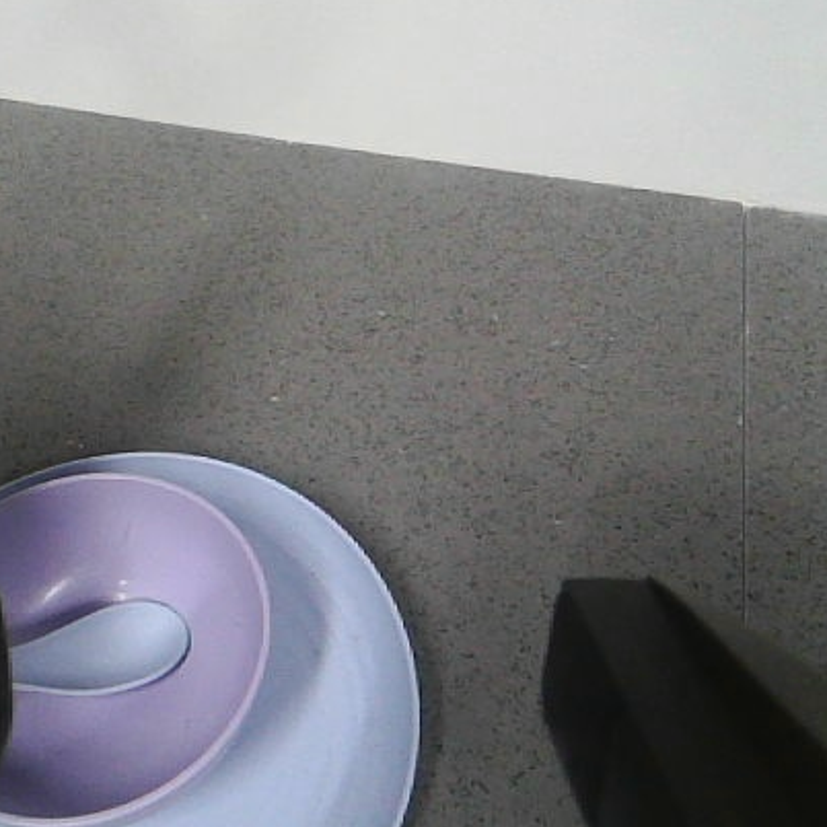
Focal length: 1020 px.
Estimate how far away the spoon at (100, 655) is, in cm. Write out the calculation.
Physical size ≈ 3.2 cm
Edges: (88, 613), (111, 692)
Apparent size = √((111 - 88)² + (692 - 613)²) = 82 px
Distance from the camera = focal length · physical size / apparent size = 1020 · 3.2 / 82 = 39.8 cm
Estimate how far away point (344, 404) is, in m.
0.500
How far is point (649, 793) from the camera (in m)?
0.086
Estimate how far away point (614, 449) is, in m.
0.475
